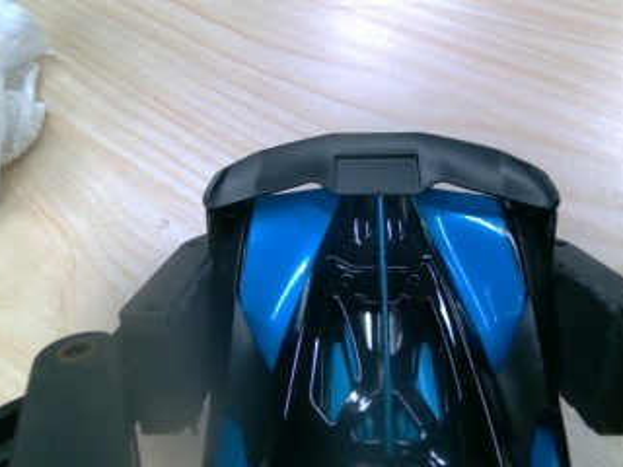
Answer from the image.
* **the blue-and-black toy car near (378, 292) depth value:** 72 mm
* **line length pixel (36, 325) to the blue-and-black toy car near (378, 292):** 105 mm
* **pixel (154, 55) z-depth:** 183 mm
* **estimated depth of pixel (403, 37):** 173 mm
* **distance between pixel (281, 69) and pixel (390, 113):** 50 mm
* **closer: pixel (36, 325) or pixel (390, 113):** pixel (36, 325)
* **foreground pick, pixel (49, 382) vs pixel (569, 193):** pixel (49, 382)
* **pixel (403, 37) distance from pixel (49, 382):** 170 mm
